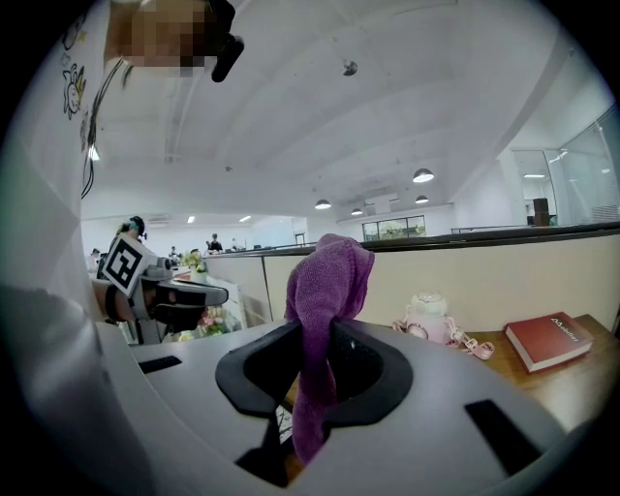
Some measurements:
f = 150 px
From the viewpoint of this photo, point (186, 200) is 3.2m away.
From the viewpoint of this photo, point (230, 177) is 3.7m away.
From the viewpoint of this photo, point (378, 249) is 0.5m away.
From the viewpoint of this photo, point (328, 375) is 0.1m away.
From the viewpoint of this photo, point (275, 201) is 5.0m away.
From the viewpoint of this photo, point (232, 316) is 0.9m away.
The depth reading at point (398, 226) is 5.8m.
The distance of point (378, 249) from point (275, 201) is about 5.1m.
